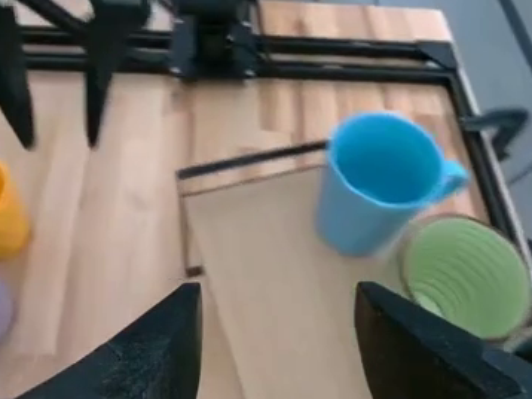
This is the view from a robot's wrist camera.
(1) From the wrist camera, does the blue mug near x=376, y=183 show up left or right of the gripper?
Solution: From what I can see, right.
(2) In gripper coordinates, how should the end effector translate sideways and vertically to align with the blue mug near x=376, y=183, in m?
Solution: The gripper should go 0.108 metres to the right and 0.063 metres down.
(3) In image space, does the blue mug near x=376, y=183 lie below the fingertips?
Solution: No.
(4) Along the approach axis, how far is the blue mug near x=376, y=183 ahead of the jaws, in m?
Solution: Looks like 0.301 metres.
